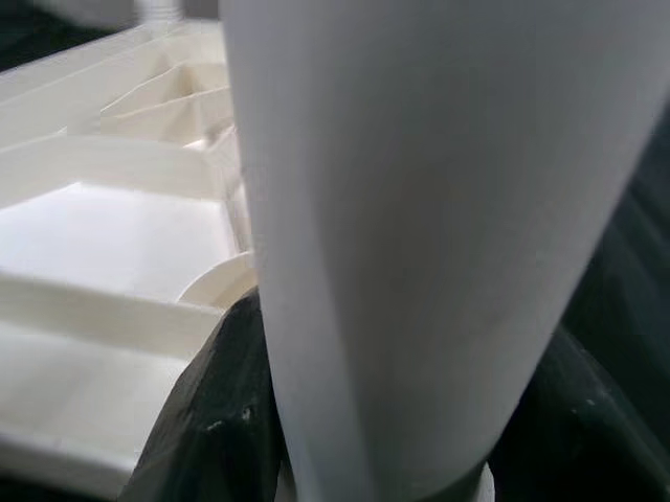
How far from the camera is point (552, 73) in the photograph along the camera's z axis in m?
0.045

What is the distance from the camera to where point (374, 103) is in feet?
0.150

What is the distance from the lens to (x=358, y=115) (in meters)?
0.047

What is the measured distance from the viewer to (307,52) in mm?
46

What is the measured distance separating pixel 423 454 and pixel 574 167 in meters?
0.041

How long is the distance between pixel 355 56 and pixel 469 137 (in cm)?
1.5

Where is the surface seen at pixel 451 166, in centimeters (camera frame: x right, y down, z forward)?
(1.3, -0.9, 4.7)

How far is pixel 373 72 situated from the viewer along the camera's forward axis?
45mm

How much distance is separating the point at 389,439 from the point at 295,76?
4.6 cm

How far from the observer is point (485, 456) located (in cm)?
6.2

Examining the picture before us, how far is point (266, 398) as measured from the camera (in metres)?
0.059

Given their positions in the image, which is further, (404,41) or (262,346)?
(262,346)

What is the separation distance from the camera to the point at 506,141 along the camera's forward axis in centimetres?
4.7

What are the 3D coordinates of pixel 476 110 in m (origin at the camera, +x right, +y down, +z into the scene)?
(0.015, -0.015, 0.045)

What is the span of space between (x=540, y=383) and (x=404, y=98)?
4.2 cm
